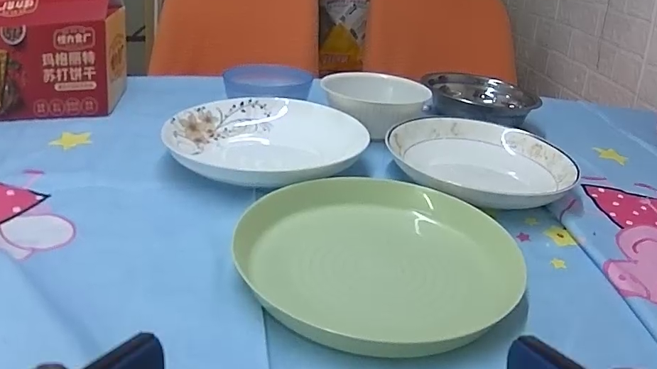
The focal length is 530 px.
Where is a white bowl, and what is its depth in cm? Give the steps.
Location: (484, 164)
Edges: (386, 142), (575, 185)
Size in pixels = sqrt((575 - 386)^2 + (185 - 142)^2) = 194 px
Actual size: about 17.0 cm
Distance from the camera = focal length * actual size / size in pixels = 530 * 17.0 / 194 = 46.4 cm
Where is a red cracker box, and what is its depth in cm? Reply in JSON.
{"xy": [18, 48], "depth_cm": 47.2}
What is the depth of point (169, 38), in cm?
104.2
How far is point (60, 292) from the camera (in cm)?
27.1
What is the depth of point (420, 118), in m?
0.506
